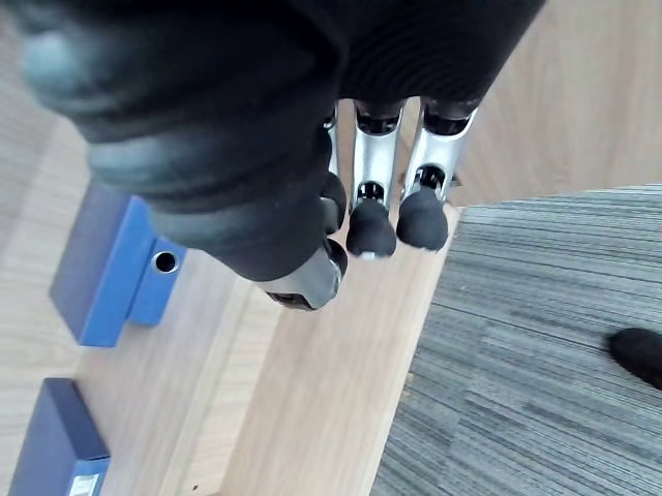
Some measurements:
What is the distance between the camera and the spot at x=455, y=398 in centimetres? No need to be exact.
Approx. 57 cm.
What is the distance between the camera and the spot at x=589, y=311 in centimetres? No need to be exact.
Approx. 49 cm.
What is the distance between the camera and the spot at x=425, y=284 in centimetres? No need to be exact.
Approx. 64 cm.
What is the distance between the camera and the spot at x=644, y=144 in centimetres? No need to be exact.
Approx. 37 cm.
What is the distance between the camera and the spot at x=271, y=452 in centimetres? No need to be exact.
Approx. 72 cm.
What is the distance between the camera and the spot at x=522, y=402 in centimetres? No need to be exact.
Approx. 51 cm.
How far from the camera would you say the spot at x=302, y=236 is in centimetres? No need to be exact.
Approx. 8 cm.
